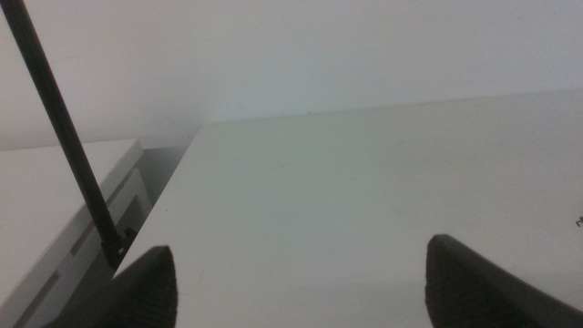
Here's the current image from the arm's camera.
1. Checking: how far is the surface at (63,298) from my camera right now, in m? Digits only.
0.424
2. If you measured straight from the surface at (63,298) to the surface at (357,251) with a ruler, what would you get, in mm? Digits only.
304
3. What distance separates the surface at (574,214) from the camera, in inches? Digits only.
14.4
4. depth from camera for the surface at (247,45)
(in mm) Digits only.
592
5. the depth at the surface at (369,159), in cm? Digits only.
50.1
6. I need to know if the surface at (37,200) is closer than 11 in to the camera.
no
